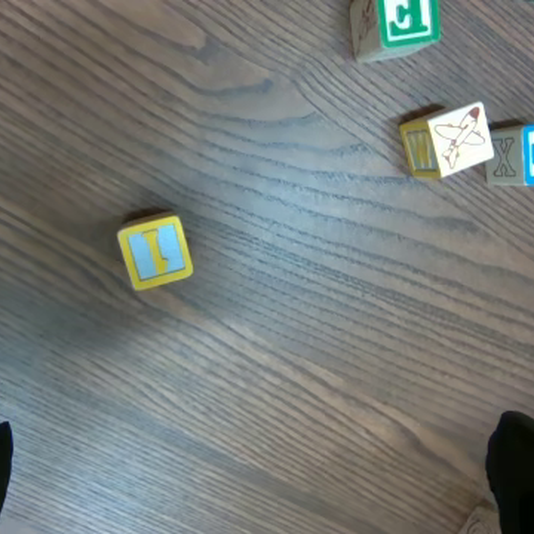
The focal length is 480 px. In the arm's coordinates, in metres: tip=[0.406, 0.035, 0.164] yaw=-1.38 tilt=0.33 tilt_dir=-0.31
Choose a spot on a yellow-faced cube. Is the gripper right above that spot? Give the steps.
Yellow-faced cube: pixel (152, 242)
Where the gripper would land: (179, 278)
Offset right in the image ~ -0.014 m
Offset up in the image ~ 0.024 m
Image right, in the arm's axes = (cos(yaw), sin(yaw)) = (cos(-1.38), sin(-1.38)) = (0.190, -0.982)
Image up, in the arm's axes = (-sin(yaw), cos(yaw)) = (0.982, 0.190)
Move = offset right * image right + offset up * image up = -0.014 * (0.190, -0.982) + 0.024 * (0.982, 0.190) = (0.021, 0.018) m
Goal = tip + move = (0.406, 0.035) + (0.021, 0.018) = (0.427, 0.053) m
Length of the move = sqrt(0.021**2 + 0.018**2) = 0.028 m
Lined up (within 0.02 m)? 0.028 >= 0.02, so no
